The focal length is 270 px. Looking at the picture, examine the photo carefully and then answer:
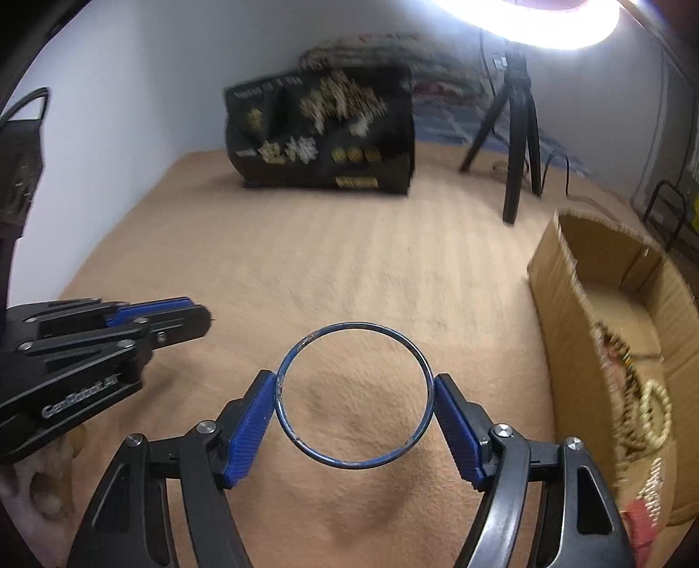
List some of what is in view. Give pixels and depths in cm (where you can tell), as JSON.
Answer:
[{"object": "thin blue bangle", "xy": [354, 396]}, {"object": "cream bead bracelet", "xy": [655, 413]}, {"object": "open cardboard box", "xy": [564, 280], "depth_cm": 11.6}]

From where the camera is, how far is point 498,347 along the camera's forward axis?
15.3 cm

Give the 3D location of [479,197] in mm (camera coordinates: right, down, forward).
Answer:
(153, -126, 277)

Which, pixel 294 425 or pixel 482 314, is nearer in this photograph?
pixel 294 425

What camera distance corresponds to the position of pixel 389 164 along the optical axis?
0.25 metres

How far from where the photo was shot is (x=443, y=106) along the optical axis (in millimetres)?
766

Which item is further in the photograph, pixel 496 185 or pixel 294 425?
pixel 496 185

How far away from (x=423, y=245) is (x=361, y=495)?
7.49 inches

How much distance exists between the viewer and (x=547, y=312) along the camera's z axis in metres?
0.14

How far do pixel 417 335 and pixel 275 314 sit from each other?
0.10m

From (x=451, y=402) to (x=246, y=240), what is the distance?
22.9 centimetres

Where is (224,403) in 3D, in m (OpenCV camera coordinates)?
(-0.077, 0.060, 0.142)

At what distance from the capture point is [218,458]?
0.06 metres

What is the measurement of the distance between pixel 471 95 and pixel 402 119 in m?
0.86

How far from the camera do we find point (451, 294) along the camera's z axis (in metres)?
0.18

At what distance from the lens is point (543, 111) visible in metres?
0.92

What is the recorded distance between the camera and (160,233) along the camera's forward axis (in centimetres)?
27.7

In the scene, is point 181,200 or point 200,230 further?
point 181,200
